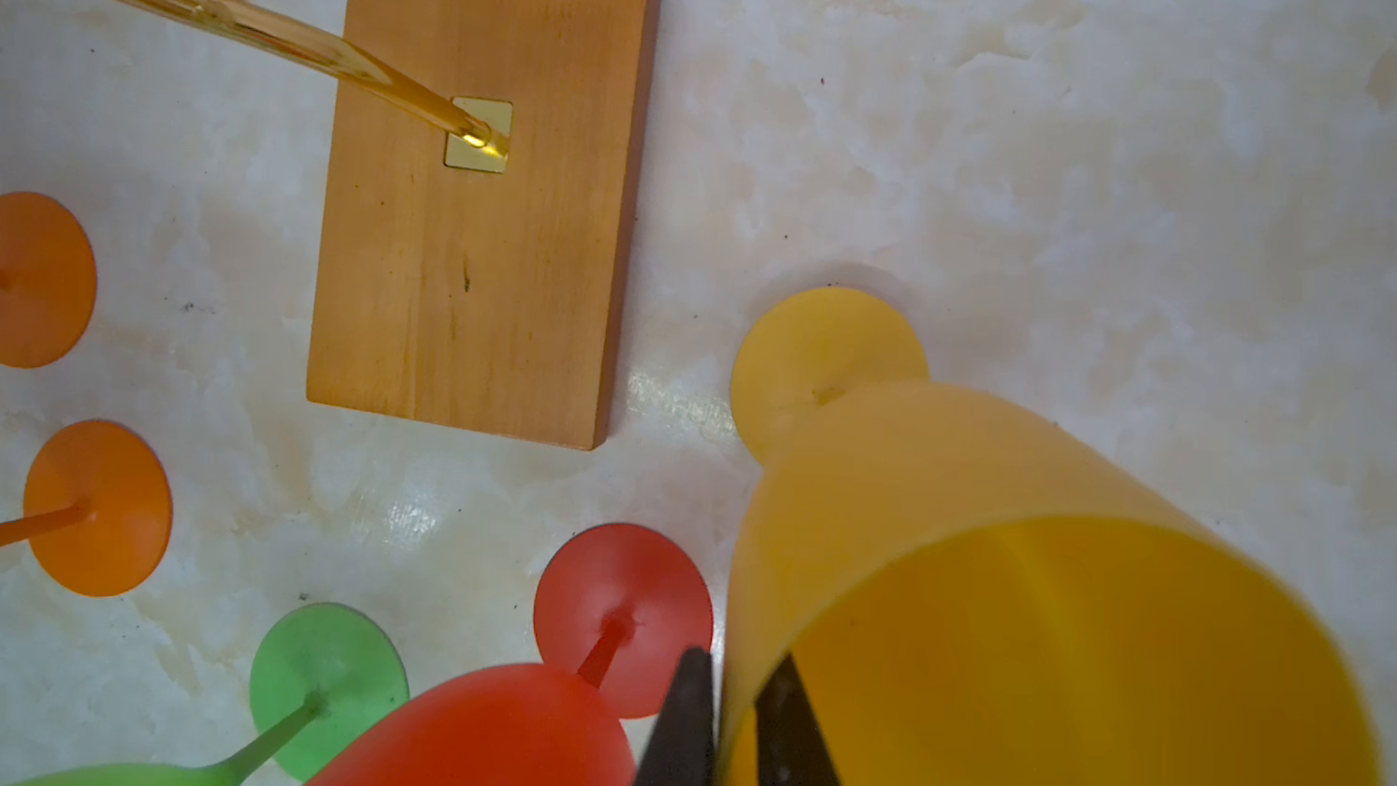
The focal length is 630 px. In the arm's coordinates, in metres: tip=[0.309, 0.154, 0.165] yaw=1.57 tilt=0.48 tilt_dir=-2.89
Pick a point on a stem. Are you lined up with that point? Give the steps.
Stem: at (14, 531)
Where the gripper would land: (771, 462)
Offset right in the picture ~ -0.303 m
Offset up in the picture ~ -0.026 m
Picture right, in the arm's axes = (cos(yaw), sin(yaw)) = (cos(1.57), sin(1.57)) = (0.001, 1.000)
Picture up, in the arm's axes = (-sin(yaw), cos(yaw)) = (-1.000, 0.001)
Move = offset right * picture right + offset up * picture up = -0.303 * (0.001, 1.000) + (-0.026) * (-1.000, 0.001) = (0.026, -0.303) m
Goal = tip + move = (0.309, 0.154) + (0.026, -0.303) = (0.335, -0.149) m
Distance to move = sqrt(0.026**2 + (-0.303)**2) = 0.304 m
Lined up (within 0.02 m)? 0.304 >= 0.02, so no
